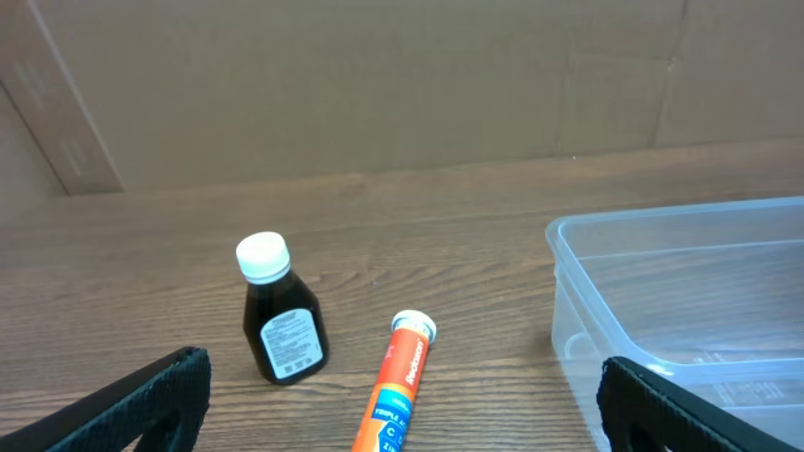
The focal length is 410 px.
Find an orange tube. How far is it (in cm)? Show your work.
Position in the image: (390, 409)
Edge pixels: (377, 378), (416, 391)
Span in pixels = √((416 - 377)² + (391 - 378)²) = 41 px
Actual span ≈ 2.6 cm
Distance = focal length · actual span / span in pixels = 410 · 2.6 / 41 = 26.0 cm
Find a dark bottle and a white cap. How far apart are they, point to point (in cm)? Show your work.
Dark bottle: at (283, 320), depth ≈ 26.7 cm
White cap: at (264, 256), depth ≈ 25.2 cm
Difference across the image ≈ 4.4 cm
Depth difference = 26.7 - 25.2 = 1.5 cm
Distance = √(difference across the image² + depth difference²) = √(4.4² + 1.5²) = 4.6 cm
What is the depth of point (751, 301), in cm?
31.1
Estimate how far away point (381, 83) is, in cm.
54.8
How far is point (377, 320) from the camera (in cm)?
34.5
